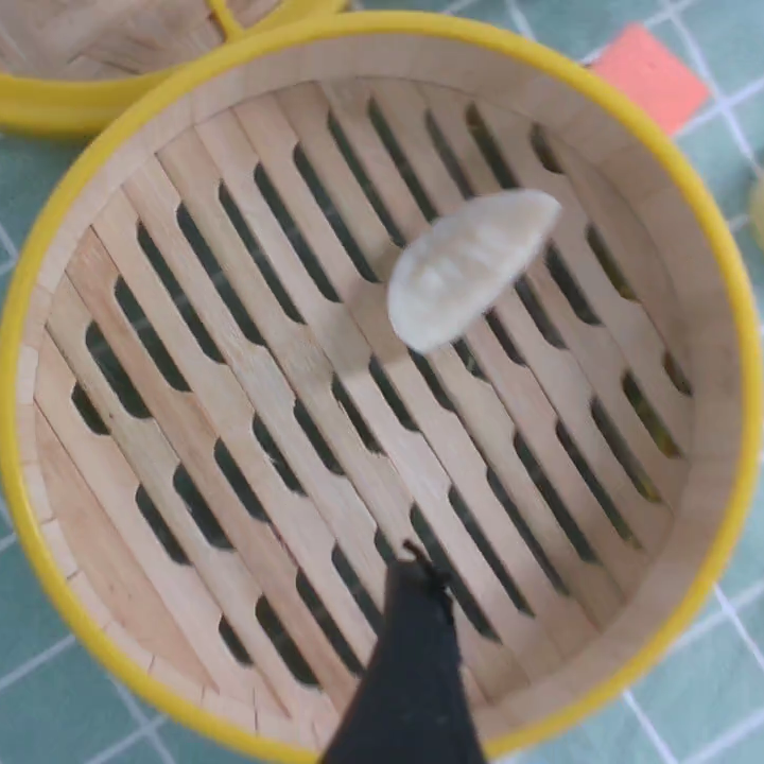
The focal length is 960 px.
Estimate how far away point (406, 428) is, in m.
0.321
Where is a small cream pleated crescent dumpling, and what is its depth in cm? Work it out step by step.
Location: (457, 266)
Endpoints: (395, 330), (534, 191)
Size in the image = sqrt((534 - 395)**2 + (330 - 191)**2) = 197 px
Physical size ~ 6.5 cm
Depth = focal length * physical size / size in the image = 960 * 6.5 / 197 = 31.7 cm
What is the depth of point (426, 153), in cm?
31.3
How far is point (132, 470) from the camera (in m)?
0.303
